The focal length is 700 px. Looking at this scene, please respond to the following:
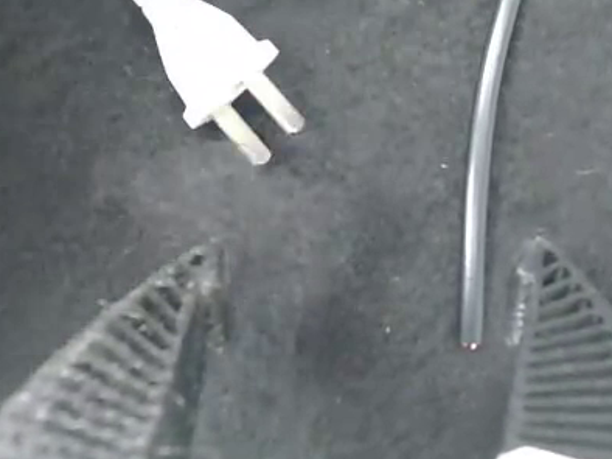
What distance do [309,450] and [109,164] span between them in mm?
76

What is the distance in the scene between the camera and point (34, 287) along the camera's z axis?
154 mm

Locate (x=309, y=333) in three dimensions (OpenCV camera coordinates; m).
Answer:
(0.001, 0.023, 0.156)

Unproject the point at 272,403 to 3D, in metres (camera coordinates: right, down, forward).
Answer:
(-0.007, 0.037, 0.154)

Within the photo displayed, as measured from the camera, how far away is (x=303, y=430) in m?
0.154

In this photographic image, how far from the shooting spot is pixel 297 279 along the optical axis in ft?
0.513

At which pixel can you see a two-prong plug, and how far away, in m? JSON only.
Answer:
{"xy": [210, 61], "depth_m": 0.142}

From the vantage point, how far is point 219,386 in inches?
6.08

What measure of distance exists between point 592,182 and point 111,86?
4.37 inches

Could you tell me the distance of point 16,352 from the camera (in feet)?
0.503

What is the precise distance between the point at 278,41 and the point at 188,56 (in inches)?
0.99

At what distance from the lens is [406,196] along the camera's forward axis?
15.8cm

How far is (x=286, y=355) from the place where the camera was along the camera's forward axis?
0.155 meters

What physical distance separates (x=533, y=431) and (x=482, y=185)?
70 mm

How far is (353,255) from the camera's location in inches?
6.19
